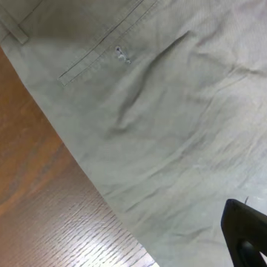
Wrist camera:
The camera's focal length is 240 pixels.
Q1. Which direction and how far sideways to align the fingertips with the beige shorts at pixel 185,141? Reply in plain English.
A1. Centering the tool tip on the beige shorts at pixel 185,141 calls for a sideways translation of 8.9 cm to the right.

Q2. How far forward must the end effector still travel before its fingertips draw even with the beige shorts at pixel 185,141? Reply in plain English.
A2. The forward offset of the beige shorts at pixel 185,141 from the gripper's fingertips along the gripper's pointing direction is 15.9 cm.

